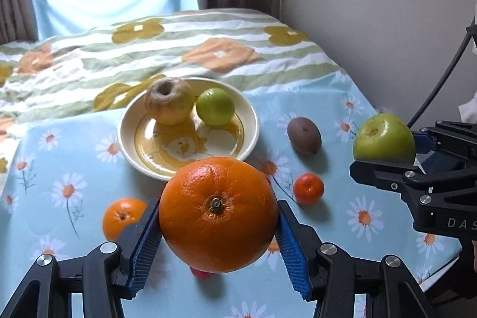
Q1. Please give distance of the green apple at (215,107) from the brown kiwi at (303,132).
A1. about 12.7 cm

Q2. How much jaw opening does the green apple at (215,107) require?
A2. about 5.2 cm

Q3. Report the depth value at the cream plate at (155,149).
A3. about 31.8 cm

